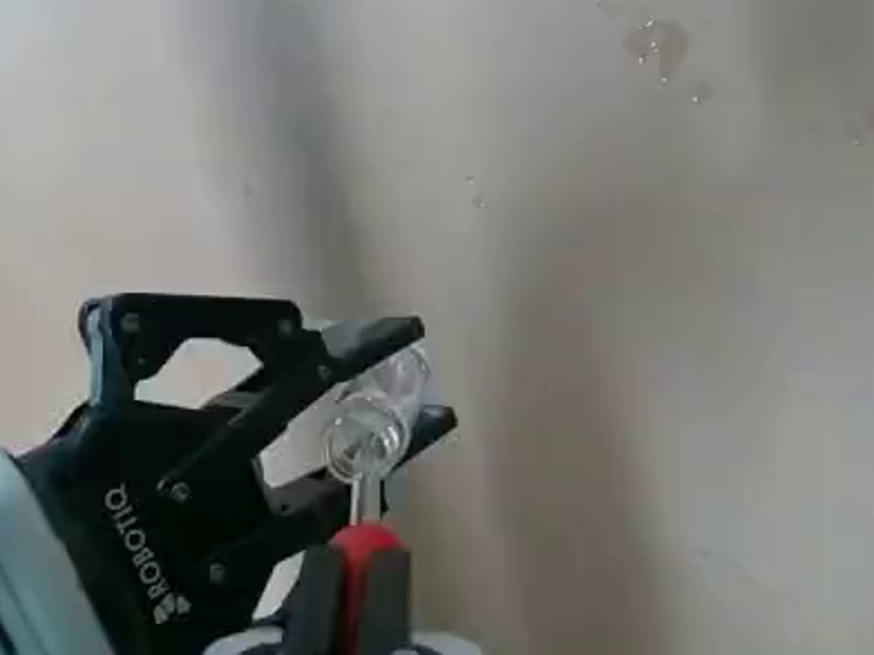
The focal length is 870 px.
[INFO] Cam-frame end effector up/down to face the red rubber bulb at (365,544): up
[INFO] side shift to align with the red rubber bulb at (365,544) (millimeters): right: 1
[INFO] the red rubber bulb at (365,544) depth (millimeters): 149
